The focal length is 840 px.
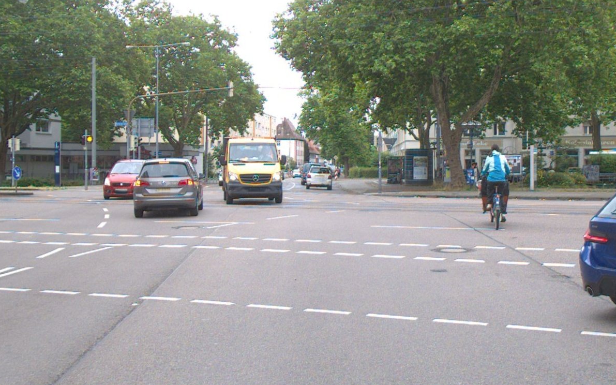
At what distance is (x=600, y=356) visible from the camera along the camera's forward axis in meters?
6.84

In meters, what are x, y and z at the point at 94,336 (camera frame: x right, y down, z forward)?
(-1.93, 1.24, 7.71)

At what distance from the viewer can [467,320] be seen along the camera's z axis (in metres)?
8.34

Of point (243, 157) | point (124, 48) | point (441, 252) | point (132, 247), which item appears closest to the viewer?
point (441, 252)

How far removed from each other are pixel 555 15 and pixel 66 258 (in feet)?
112

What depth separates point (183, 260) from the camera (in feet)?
43.6

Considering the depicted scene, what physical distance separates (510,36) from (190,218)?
1103 inches

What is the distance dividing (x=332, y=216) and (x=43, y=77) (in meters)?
47.0

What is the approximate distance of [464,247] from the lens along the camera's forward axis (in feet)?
48.4

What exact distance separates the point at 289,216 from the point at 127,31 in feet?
162

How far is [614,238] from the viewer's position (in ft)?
26.1

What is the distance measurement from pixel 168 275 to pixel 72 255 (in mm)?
3805

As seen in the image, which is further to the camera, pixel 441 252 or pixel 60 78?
pixel 60 78

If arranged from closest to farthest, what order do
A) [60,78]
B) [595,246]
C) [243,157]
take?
1. [595,246]
2. [243,157]
3. [60,78]

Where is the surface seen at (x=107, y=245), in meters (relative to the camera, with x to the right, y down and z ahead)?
(-3.83, 0.96, 16.23)

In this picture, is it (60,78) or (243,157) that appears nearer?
(243,157)

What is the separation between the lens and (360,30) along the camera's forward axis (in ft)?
150

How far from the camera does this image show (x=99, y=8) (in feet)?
232

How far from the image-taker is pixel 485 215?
72.8 ft

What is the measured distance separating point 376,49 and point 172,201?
24071mm

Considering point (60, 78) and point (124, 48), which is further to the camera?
point (124, 48)

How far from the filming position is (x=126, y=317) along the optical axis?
862 cm

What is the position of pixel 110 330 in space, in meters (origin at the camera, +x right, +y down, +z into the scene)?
(-1.85, 1.23, 7.99)
